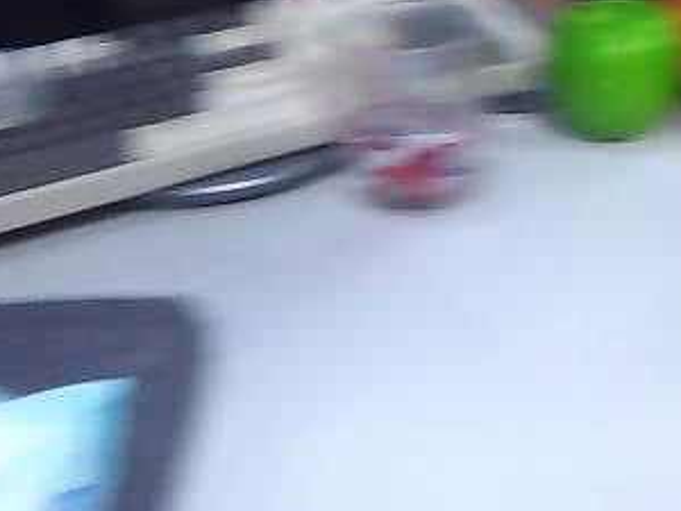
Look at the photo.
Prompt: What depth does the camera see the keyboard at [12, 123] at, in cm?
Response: The keyboard at [12, 123] sits about 55.1 cm away.

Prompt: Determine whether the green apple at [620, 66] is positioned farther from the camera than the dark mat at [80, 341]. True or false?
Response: true

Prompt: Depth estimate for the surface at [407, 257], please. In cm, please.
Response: It's 48.7 cm away.

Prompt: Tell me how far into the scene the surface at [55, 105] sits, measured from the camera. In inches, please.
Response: 22.2 in.

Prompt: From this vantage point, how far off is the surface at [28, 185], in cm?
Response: Maybe 51.8 cm.

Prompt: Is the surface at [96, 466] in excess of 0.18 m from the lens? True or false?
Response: true

